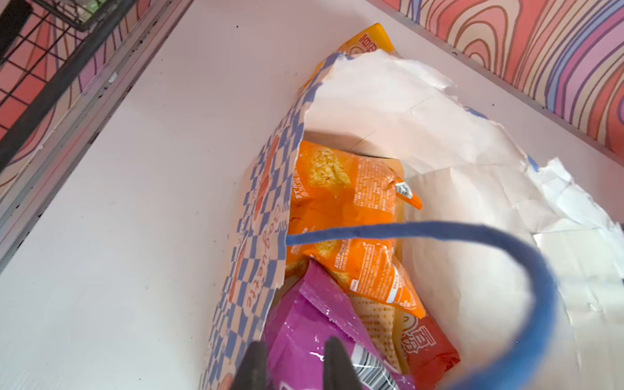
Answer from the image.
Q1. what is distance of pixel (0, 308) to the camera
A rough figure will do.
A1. Somewhere near 33 centimeters.

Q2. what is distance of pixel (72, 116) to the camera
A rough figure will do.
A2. Somewhere near 42 centimeters.

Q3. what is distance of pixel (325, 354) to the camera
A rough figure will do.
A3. Somewhere near 10 centimeters.

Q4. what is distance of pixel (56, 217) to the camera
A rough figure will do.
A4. Somewhere near 35 centimeters.

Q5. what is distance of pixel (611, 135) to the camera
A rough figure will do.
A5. Somewhere near 66 centimeters.

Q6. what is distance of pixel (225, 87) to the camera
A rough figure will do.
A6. Somewhere near 45 centimeters.

